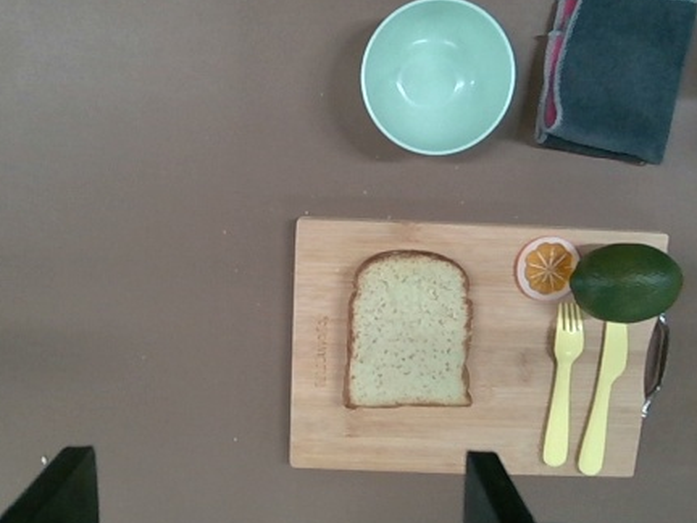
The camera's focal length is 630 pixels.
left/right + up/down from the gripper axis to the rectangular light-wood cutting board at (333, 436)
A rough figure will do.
2 centimeters to the right / 17 centimeters down
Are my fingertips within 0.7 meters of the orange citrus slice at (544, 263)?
Yes
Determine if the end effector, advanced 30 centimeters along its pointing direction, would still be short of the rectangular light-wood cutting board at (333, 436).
Yes
